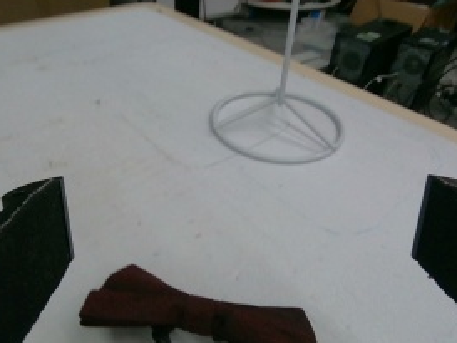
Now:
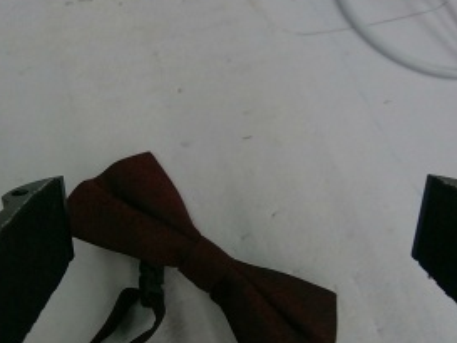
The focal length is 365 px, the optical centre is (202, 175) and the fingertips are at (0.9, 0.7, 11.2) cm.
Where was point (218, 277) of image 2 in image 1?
[212, 313]
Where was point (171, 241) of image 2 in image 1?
[169, 301]
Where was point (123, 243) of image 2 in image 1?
[133, 315]
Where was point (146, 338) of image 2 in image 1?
out of view
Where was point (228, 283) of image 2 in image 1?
[221, 316]
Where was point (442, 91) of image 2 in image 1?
[311, 169]
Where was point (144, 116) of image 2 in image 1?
[120, 244]
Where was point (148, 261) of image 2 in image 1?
[157, 323]
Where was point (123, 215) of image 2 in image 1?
[130, 298]
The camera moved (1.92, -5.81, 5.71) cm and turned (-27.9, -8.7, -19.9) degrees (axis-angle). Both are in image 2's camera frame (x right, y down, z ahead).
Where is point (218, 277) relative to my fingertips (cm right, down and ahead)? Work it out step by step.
Same point in image 1: (212, 313)
Lens distortion: small
Corrected for the turn = (212, 313) rotated by (27.9, 8.7, 19.9) degrees = (251, 137)
Parallax in y = 137 - 277 = -140 px
Pixels from centre = 137 - 175 = -38 px
Depth = (focal length · move down - pixels from centre · move ahead) / parallax = (365 · (-5.81) - (-38) · 5.71) / (-140) = (-2120.65 - (-216.98)) / (-140) = -1903.67 / (-140) = 13.6 cm
Right of the camera = (x - centre x) · depth / focal length = (218 - 202) · 13.6 / 365 = 0.6 cm
Down from the camera = (y - centre y) · depth / focal length = (277 - 175) · 13.6 / 365 = 3.8 cm
From the fingertips = (right, down, depth) - fingertips = (0.6, 3.8, 13.6) - (0.9, 0.7, 11.2) = (-0.3, 3.1, 2.4) cm
Between the fingers? no
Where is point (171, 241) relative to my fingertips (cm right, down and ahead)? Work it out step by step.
Same point in image 1: (169, 301)
Lens distortion: small
Corrected for the turn = (169, 301) rotated by (27.9, 8.7, 19.9) degrees = (216, 113)
Parallax in y = 113 - 241 = -128 px
Pixels from centre = 113 - 175 = -62 px
Depth = (focal length · move down - pixels from centre · move ahead) / parallax = (365 · (-5.81) - (-62) · 5.71) / (-128) = (-2120.65 - (-354.02)) / (-128) = -1766.63 / (-128) = 13.8 cm
Right of the camera = (x - centre x) · depth / focal length = (171 - 202) · 13.8 / 365 = -1.2 cm
Down from the camera = (y - centre y) · depth / focal length = (241 - 175) · 13.8 / 365 = 2.5 cm
From the fingertips = (right, down, depth) - fingertips = (-1.2, 2.5, 13.8) - (0.9, 0.7, 11.2) = (-2.1, 1.8, 2.6) cm
Between the fingers? no
